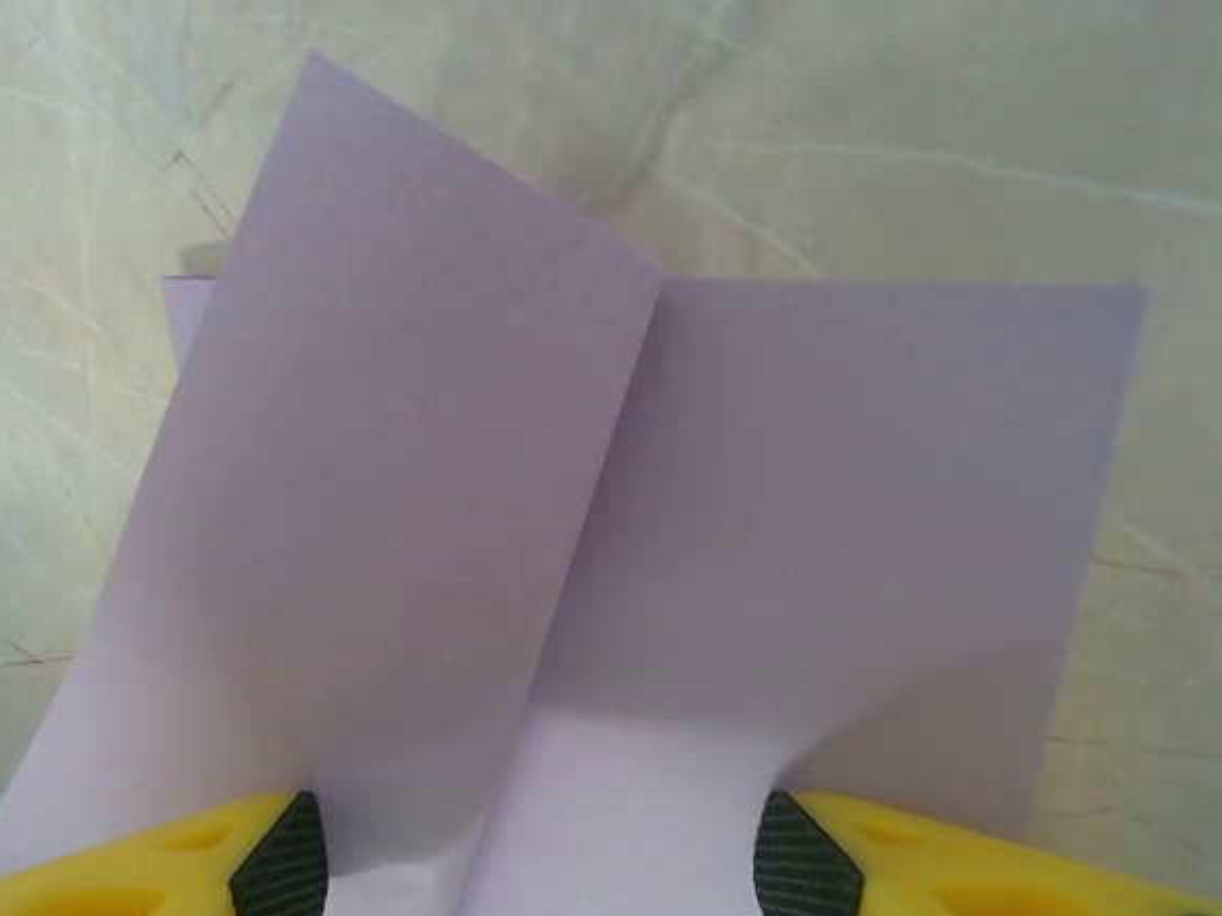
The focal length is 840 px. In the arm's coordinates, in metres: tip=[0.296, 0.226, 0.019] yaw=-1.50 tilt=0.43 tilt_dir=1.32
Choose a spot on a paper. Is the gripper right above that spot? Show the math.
Paper: pixel (367, 486)
Going straight down, the gripper lands at: (577, 782)
Offset right in the image ≈ -0.020 m
Offset up in the image ≈ 0.038 m
Image right, in the arm's axes = (cos(yaw), sin(yaw)) = (cos(-1.50), sin(-1.50)) = (0.071, -0.997)
Image up, in the arm's axes = (-sin(yaw), cos(yaw)) = (0.997, 0.071)
Move = offset right × image right + offset up × image up = -0.020 × (0.071, -0.997) + 0.038 × (0.997, 0.071) = (0.036, 0.023) m
New position = tip + move = (0.296, 0.226) + (0.036, 0.023) = (0.332, 0.249) m
Distance to move = √(0.036² + 0.023²) = 0.043 m
Lined up (within 0.02 m)? 0.043 ≥ 0.02, so no
